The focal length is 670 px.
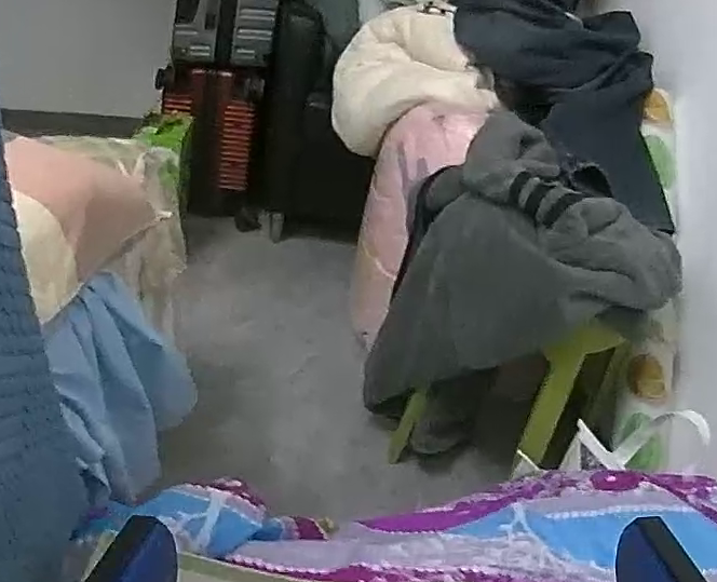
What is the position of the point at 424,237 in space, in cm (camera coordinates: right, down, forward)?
(10.5, -8.6, 105.2)

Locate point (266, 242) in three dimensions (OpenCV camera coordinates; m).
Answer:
(-0.251, -0.133, 1.796)

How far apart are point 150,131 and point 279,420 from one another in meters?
0.704

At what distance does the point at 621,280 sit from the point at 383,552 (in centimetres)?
50.5

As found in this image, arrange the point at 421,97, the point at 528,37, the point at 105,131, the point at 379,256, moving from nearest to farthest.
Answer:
the point at 528,37 < the point at 421,97 < the point at 379,256 < the point at 105,131

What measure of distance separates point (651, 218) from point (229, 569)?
0.913 meters

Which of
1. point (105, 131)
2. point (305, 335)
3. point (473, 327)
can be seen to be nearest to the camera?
point (473, 327)

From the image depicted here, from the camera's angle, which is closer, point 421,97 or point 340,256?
point 421,97

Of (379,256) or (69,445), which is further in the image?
(379,256)

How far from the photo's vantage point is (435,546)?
53.0 cm

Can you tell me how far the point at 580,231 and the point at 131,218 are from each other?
58.0cm

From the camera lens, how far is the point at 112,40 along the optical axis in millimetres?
2096

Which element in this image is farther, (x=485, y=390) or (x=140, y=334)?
(x=485, y=390)

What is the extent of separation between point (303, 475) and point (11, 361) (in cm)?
84.3

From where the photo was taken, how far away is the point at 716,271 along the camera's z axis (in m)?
0.959

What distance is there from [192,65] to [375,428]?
3.332 ft

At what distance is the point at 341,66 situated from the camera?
1.435m

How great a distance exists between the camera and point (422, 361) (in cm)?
106.5

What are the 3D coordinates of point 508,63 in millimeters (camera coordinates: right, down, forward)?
(268, -420, 1149)

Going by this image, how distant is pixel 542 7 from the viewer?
1142 mm

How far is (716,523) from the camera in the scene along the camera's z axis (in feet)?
1.867

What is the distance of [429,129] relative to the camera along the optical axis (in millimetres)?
1188

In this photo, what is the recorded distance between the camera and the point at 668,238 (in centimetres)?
96.9
